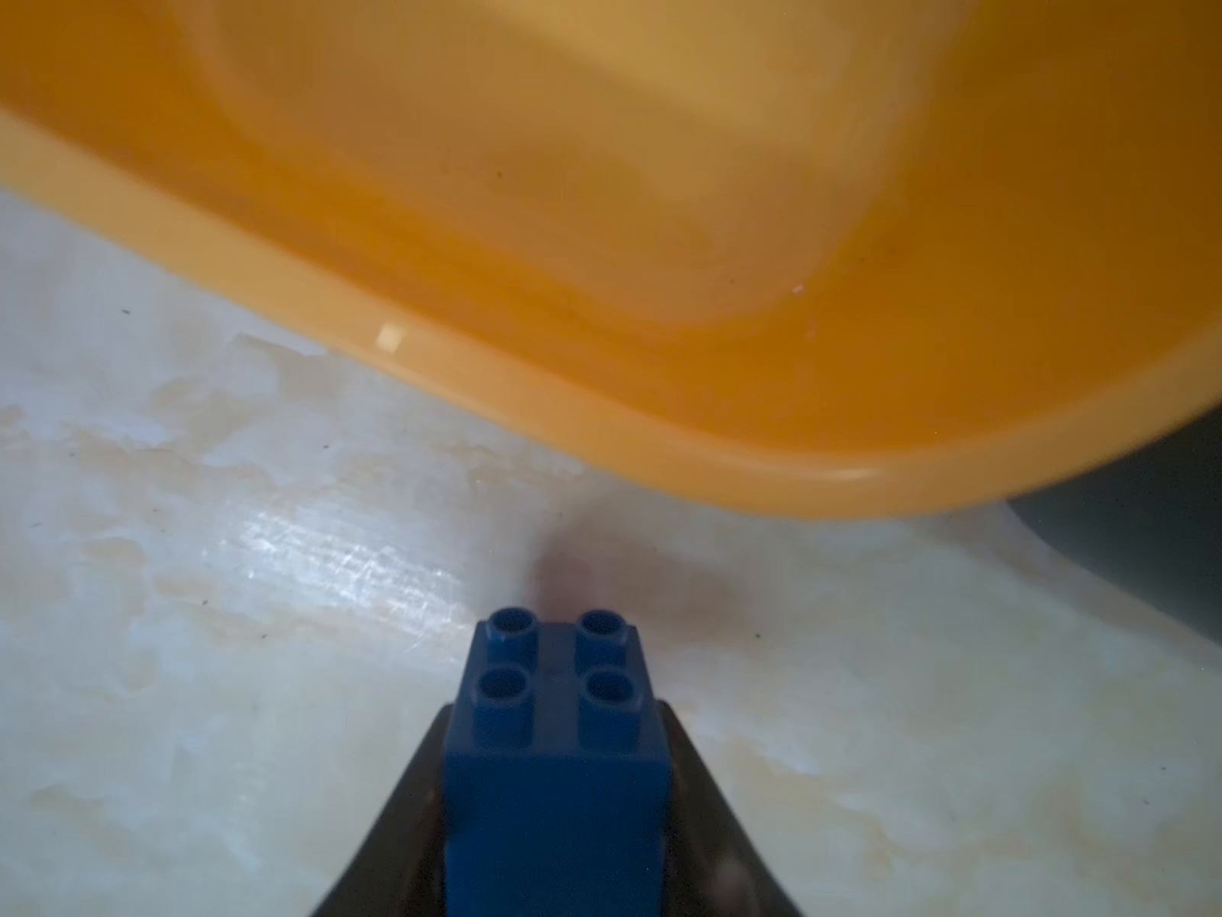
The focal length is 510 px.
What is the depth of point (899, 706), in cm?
12.0
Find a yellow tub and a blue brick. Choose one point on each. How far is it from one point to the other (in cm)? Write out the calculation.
Yellow tub: pixel (821, 256), depth ≈ 9.6 cm
Blue brick: pixel (556, 756), depth ≈ 6.9 cm
Gap across the image ≈ 8.8 cm
Depth gap = 9.6 − 6.9 = 2.7 cm
Total distance = √(gap across the image² + depth gap²) = √(8.8² + 2.7²) = 9.2 cm
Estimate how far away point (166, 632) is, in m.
0.123
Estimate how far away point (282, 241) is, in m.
0.043
